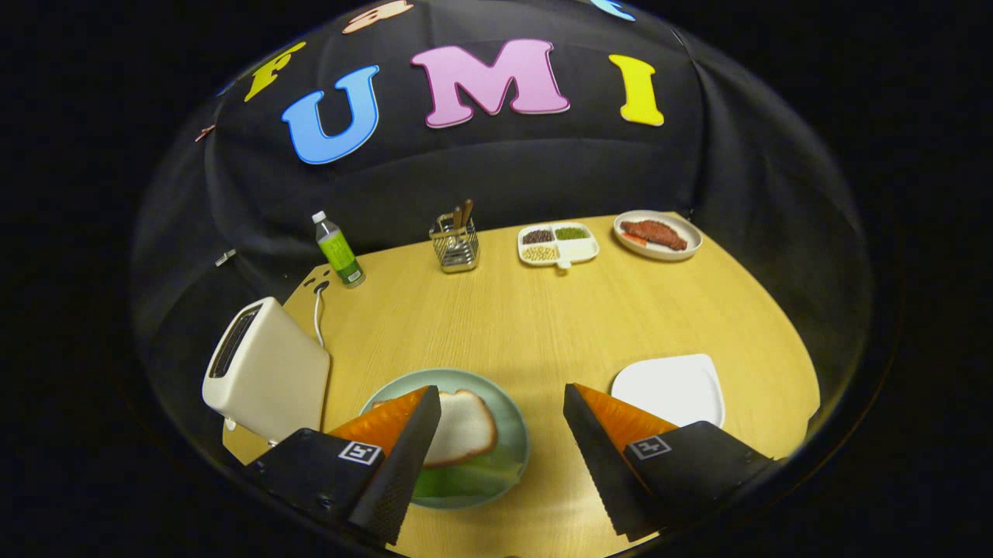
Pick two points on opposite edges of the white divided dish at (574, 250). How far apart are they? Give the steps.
Actual span ≈ 16.2 cm
Edges: (517, 245), (598, 245)
Span in pixels = 598 - 517 = 81 px
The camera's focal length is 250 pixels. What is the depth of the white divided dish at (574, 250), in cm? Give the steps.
Distance = focal length × actual span / span in pixels = 250 × 16.2 / 81 = 50.0 cm
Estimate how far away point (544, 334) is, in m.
0.34
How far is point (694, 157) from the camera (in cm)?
53.2
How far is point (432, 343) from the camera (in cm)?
35.7
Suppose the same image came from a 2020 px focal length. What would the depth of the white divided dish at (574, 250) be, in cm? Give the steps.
Distance = focal length × actual span / span in pixels = 2020 × 16.2 / 81 = 404.0 cm
